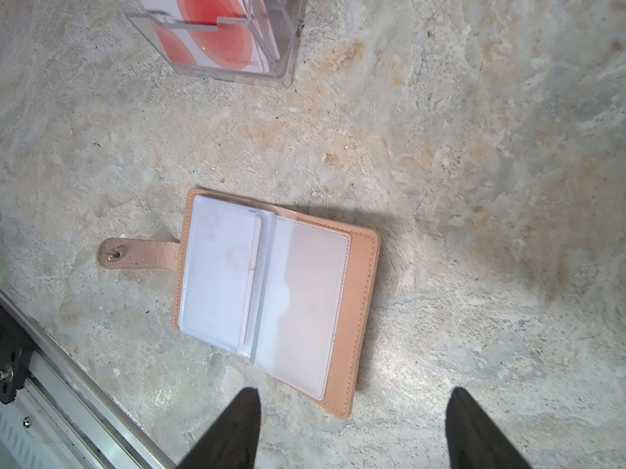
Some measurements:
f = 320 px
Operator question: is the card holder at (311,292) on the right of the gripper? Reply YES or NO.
NO

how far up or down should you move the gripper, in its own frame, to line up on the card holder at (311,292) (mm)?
38mm down

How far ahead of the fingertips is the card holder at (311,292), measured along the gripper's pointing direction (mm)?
95mm

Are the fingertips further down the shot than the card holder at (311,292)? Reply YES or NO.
YES

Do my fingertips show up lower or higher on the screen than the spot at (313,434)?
higher

